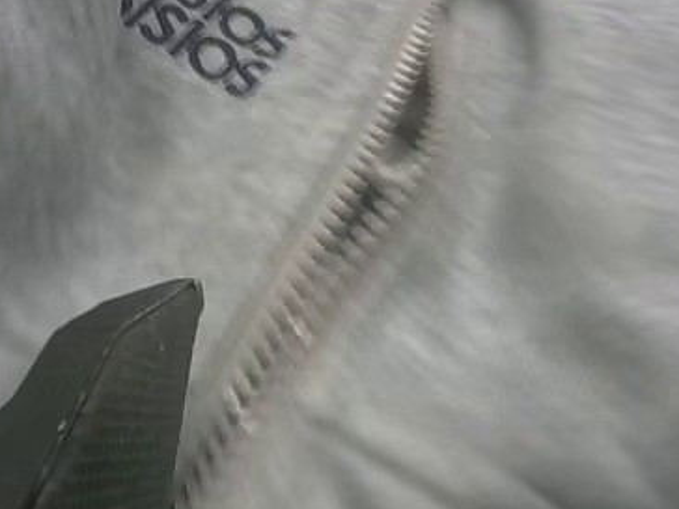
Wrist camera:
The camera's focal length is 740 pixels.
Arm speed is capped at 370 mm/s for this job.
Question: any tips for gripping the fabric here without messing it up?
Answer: Pinch gently, avoid snagging it

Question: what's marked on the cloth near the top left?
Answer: Dark printed lettering

Question: Report the point-to-point distance between the surface at [415, 386] and the surface at [247, 219]. Give it in meters. Round it. Number only.
Answer: 0.04

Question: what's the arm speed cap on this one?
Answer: The arm speed is capped at 370 mm/s.

Question: Let me know the depth of the surface at [83, 366]. Give it in meters. Round it. Number only.
Answer: 0.07

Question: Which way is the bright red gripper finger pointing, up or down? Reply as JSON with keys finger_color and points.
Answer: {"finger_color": "dark grey-green, not bright red", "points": "up"}

Question: From the camera's point of view, which is nearer: the zip seen at [334, 228] or the surface at [2, 426]?
Answer: surface at [2, 426]

